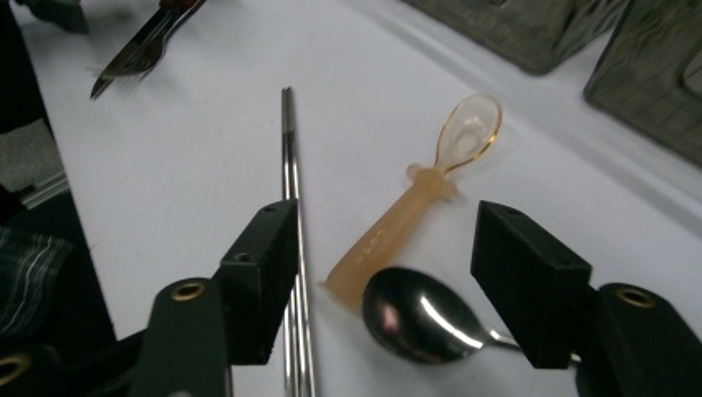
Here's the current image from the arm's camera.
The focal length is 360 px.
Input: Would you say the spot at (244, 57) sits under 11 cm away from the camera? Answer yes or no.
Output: no
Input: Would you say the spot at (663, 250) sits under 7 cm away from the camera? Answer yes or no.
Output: no
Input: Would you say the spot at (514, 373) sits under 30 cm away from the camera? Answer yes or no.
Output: yes
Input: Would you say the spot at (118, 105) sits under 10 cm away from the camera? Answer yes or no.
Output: no
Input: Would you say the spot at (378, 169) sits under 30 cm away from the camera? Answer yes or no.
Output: yes
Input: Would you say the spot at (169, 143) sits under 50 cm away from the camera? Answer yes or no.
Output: yes
